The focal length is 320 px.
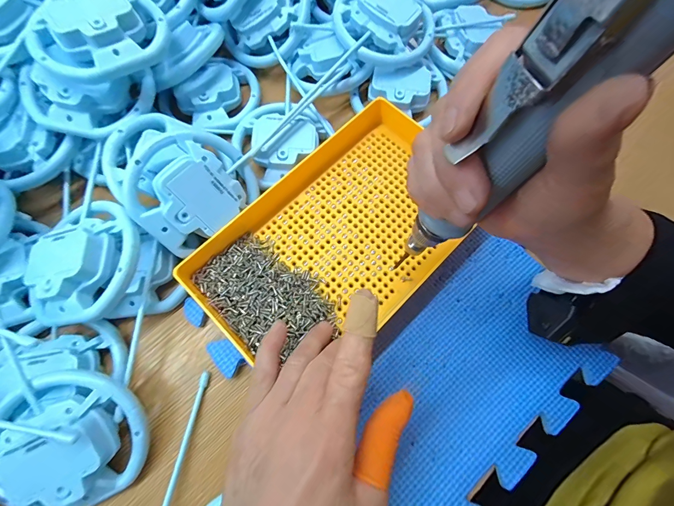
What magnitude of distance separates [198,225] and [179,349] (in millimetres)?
109

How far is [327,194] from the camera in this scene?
29.9 cm

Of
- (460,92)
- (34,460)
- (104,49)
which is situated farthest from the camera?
(104,49)

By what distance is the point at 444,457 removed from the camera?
0.24m

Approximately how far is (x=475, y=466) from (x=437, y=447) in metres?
0.03

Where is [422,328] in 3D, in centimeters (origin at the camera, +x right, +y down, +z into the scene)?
(7.3, 6.5, 27.2)

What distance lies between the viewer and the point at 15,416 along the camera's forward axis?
0.22 m

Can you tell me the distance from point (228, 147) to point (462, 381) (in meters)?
0.28

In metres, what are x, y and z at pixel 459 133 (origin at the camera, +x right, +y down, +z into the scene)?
(0.047, -0.046, 0.122)

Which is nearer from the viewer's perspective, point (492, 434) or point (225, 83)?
point (492, 434)

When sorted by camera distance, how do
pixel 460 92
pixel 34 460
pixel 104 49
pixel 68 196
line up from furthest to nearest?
pixel 68 196, pixel 104 49, pixel 34 460, pixel 460 92

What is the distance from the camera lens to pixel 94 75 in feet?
0.82

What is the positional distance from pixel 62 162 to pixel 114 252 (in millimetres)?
126

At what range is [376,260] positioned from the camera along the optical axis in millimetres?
276

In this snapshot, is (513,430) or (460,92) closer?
(460,92)

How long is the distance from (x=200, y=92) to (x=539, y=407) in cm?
42.0

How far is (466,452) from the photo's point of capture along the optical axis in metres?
0.24

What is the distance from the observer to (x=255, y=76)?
0.36 meters

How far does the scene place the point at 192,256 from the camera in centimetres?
26.1

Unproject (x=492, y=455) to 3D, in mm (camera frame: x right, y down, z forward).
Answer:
(120, 156, 244)

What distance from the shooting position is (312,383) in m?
0.18

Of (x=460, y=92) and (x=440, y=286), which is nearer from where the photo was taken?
(x=460, y=92)

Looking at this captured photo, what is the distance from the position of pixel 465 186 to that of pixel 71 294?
275mm
